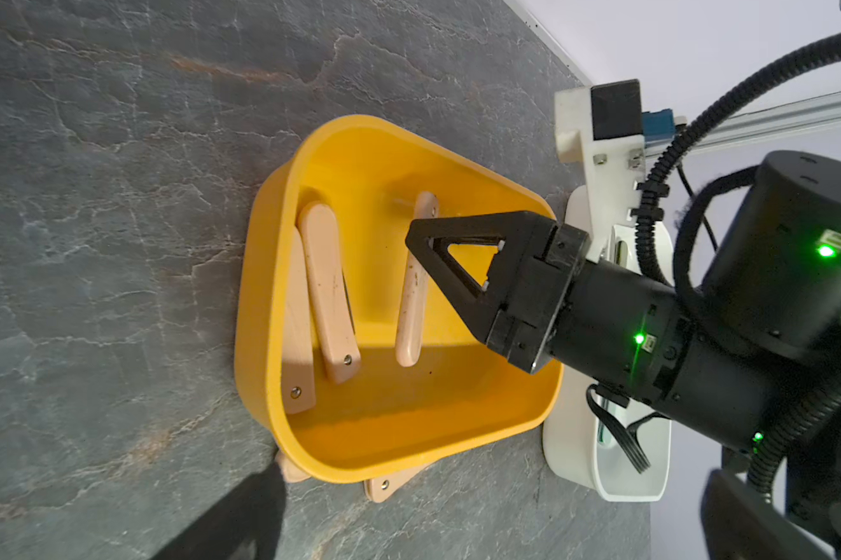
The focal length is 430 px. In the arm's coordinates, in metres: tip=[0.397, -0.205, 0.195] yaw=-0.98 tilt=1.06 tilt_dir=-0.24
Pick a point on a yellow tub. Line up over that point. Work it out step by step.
Yellow tub: at (399, 417)
Where the gripper would land: (180, 411)
Gap right in the image ≈ 0.115 m
Gap up in the image ≈ -0.016 m
Image right, in the arm's axes = (cos(yaw), sin(yaw)) = (cos(-0.98), sin(-0.98)) = (0.557, -0.830)
Image up, in the arm's axes = (-sin(yaw), cos(yaw)) = (0.830, 0.557)
Move = gap right × image right + gap up × image up = 0.115 × (0.557, -0.830) + (-0.016) × (0.830, 0.557) = (0.051, -0.104) m
New position = tip + move = (0.397, -0.205) + (0.051, -0.104) = (0.448, -0.309) m
Length of the move = √(0.051² + (-0.104)²) = 0.116 m
Lined up before the move (within 0.02 m)? 0.116 ≥ 0.02, so no
